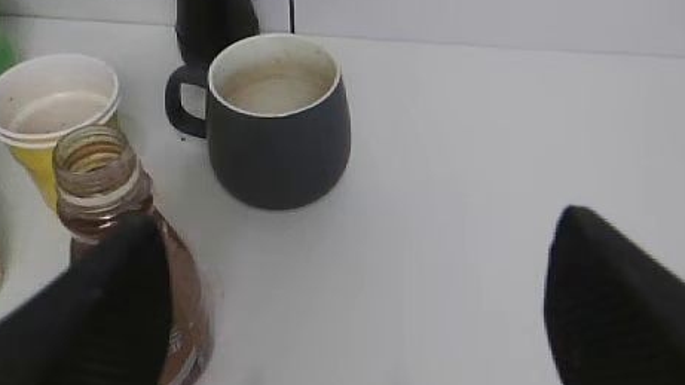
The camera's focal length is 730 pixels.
Width of the cup @ 275,125 please. Answer in inches.
Answer:
3.5in
